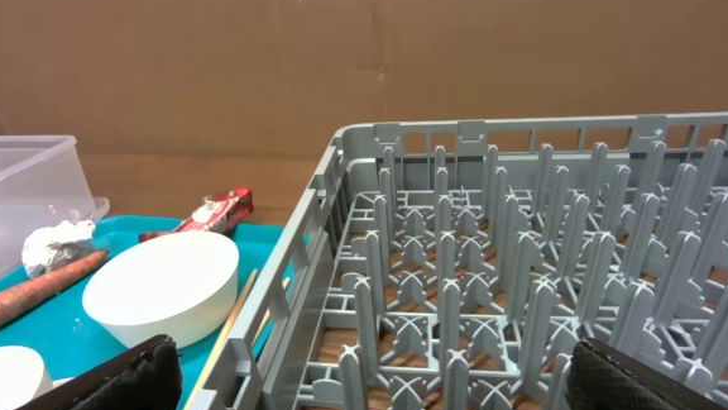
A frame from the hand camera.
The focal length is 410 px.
viewer distance to the surface at (230,43):
0.602 m
viewer distance to the surface at (97,175):
0.670 m
viewer distance to the surface at (183,371):
0.307 m
